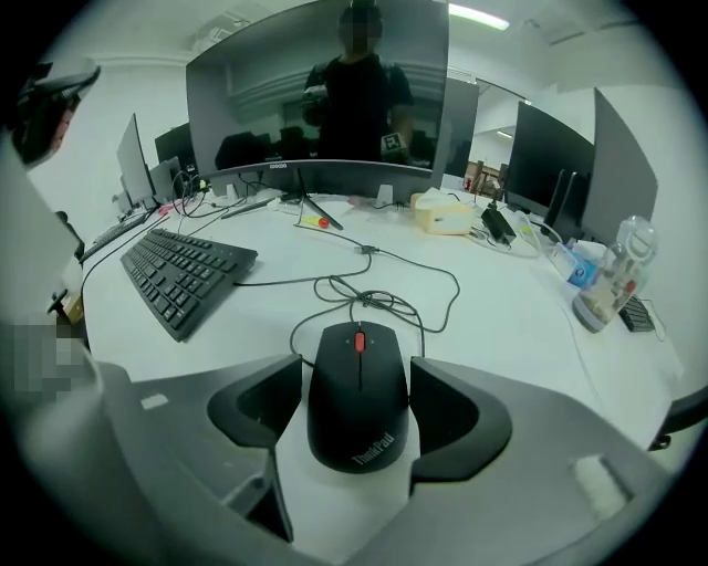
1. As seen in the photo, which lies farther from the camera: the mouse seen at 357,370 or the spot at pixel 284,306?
the spot at pixel 284,306
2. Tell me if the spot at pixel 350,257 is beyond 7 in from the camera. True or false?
true
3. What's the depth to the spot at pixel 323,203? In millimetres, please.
376 mm
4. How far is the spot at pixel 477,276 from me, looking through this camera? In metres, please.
0.210 m
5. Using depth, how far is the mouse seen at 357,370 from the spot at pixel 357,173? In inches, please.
17.5 in
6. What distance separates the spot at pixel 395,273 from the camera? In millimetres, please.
206 mm
